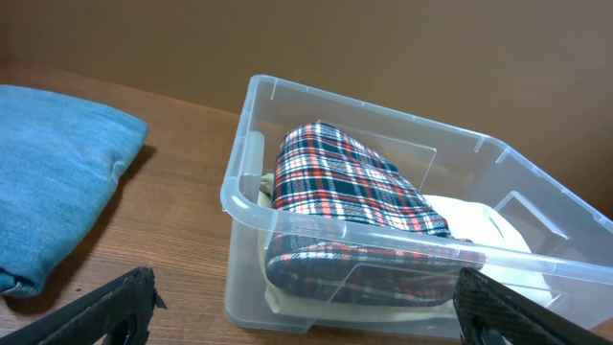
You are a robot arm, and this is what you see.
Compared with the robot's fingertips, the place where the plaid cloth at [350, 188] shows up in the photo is higher.
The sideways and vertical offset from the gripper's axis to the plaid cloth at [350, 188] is 40 mm to the right and 70 mm down.
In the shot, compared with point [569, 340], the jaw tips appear higher.
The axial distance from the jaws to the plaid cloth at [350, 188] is 188 mm.
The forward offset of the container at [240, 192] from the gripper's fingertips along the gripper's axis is 80 mm.
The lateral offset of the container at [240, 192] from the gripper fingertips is 36 mm to the left.
